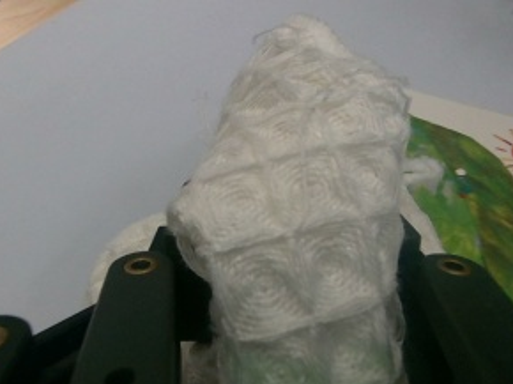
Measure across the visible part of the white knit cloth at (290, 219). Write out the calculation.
Actual size ~ 4.9 cm
Opposite edges: (168, 219), (398, 219)
Size in pixels = 398 - 168 = 230 px
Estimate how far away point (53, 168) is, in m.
0.258
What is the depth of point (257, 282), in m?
0.073
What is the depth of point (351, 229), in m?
0.074
